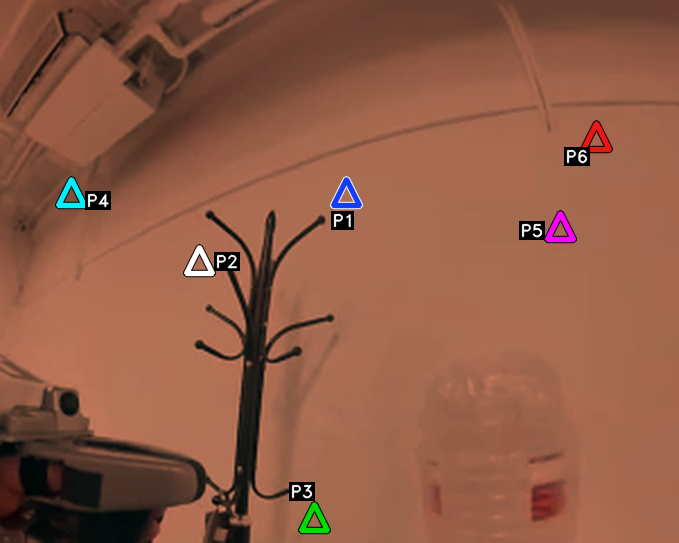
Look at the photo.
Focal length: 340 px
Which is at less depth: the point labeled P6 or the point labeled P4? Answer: The point labeled P6
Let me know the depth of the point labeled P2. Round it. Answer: ~55 inches
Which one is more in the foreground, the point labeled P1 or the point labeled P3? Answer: The point labeled P3
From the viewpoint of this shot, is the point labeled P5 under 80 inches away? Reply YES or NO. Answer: YES
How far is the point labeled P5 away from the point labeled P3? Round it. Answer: ~39 inches
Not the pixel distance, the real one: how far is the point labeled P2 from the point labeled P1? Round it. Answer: ~26 inches
